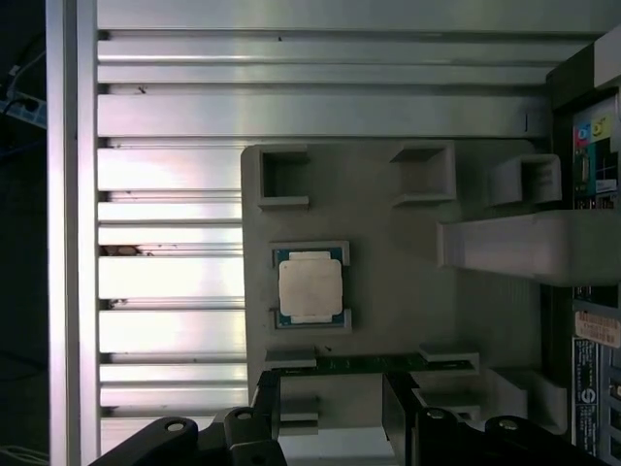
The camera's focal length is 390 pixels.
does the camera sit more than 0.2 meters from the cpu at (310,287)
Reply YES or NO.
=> YES.
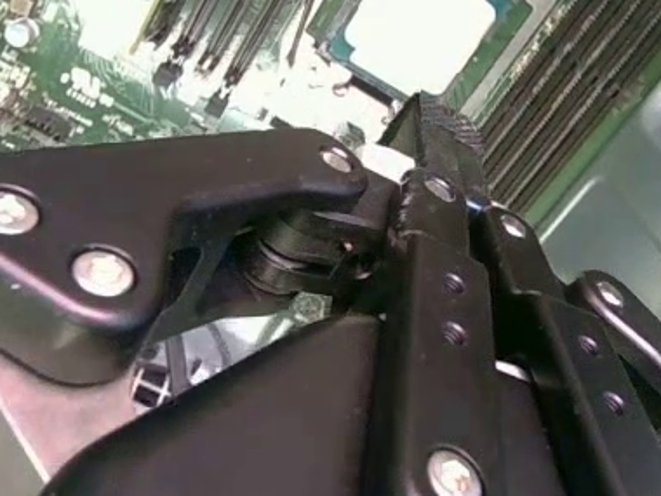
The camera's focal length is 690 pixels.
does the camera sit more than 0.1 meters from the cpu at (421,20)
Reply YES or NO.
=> YES.
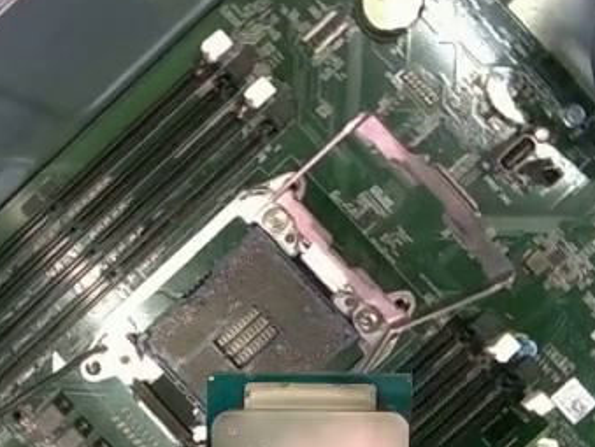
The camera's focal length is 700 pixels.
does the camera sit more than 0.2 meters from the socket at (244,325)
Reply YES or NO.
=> YES.
